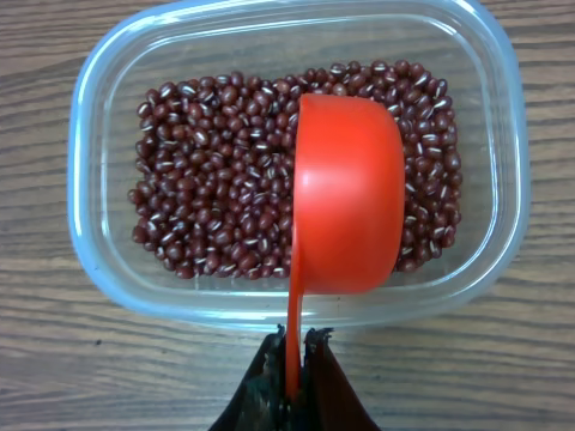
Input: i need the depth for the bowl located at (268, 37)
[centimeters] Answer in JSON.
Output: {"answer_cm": 21.3}
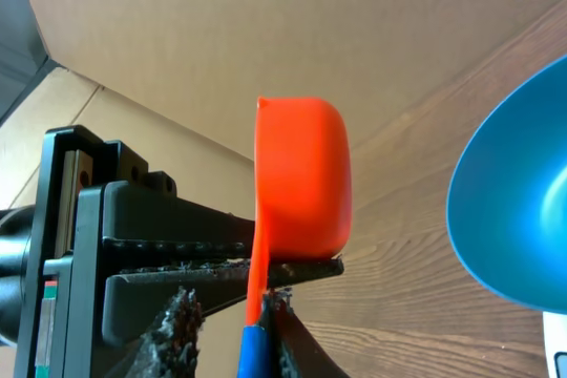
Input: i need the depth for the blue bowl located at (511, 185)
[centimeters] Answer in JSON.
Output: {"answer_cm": 26.4}
